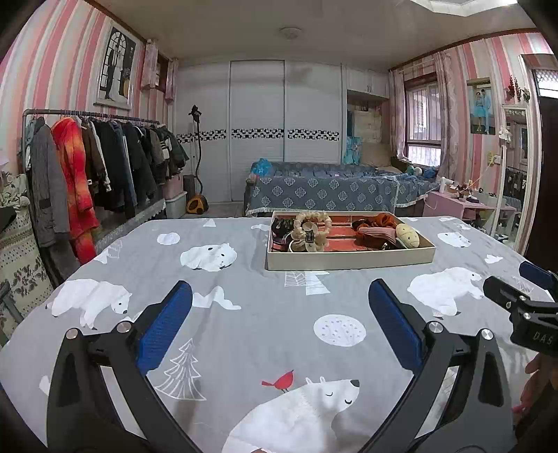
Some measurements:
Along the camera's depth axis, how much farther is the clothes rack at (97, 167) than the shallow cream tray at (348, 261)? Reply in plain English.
The depth gap between the shallow cream tray at (348, 261) and the farther clothes rack at (97, 167) is 64 cm.

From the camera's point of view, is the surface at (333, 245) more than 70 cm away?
No

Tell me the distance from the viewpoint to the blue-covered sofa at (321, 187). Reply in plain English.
Seen from the camera, the blue-covered sofa at (321, 187) lies at a depth of 169 cm.

